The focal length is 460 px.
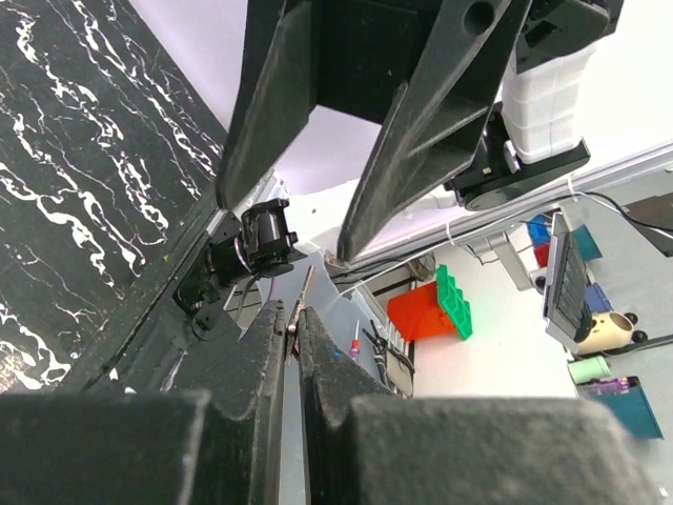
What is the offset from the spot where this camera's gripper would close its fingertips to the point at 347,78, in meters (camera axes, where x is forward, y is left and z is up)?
(0.046, -0.020, 0.093)

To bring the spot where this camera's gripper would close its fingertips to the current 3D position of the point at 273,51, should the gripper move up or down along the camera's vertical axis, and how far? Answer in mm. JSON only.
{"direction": "up", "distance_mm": 86}

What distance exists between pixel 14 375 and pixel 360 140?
24.33 inches

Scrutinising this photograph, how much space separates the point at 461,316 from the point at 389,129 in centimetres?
304.1

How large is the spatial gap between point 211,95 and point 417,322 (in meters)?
2.534

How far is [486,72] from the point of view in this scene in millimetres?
164

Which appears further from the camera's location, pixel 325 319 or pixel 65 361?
pixel 325 319

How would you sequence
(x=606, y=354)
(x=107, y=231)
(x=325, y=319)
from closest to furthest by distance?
(x=107, y=231), (x=325, y=319), (x=606, y=354)

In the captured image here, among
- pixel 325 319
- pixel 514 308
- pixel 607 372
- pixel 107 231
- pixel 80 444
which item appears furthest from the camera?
pixel 514 308

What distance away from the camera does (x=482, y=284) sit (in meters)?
3.331

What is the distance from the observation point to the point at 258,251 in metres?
0.551

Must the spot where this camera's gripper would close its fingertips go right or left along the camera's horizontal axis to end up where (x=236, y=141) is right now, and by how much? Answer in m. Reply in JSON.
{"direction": "left", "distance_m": 0.018}

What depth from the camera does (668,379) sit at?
2.435 m

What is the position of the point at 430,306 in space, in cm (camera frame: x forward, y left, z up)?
(301.0, -60.3, -35.1)

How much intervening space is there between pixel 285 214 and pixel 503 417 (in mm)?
526

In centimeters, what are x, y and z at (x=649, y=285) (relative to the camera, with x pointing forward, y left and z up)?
(288.1, -187.9, -20.0)

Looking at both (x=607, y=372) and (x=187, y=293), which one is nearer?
(x=187, y=293)

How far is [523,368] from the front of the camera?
2693 mm

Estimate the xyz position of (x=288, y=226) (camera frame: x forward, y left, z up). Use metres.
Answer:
(0.547, 0.059, 0.031)

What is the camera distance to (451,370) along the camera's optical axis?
2.918m

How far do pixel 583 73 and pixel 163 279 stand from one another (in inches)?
18.50

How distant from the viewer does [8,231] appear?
1.309ft

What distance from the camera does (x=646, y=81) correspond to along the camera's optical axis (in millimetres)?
689

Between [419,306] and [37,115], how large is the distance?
277.4 cm

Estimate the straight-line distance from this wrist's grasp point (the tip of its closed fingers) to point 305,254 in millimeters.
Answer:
408

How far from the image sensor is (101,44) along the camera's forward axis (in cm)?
58.9
